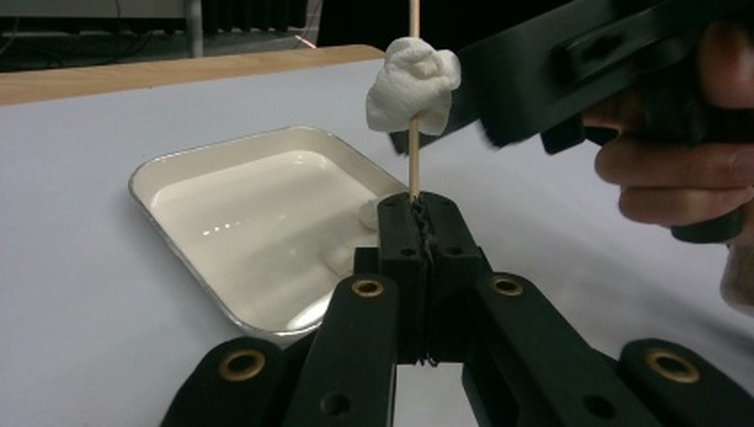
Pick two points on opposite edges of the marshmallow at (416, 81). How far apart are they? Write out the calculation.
Physical span ≈ 2.8 cm
Edges: (400, 130), (428, 45)
Span in the image = √((428 - 400)² + (130 - 45)²) = 89 px
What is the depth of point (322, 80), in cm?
43.3
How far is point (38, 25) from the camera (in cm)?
149.9
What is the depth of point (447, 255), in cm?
7.8
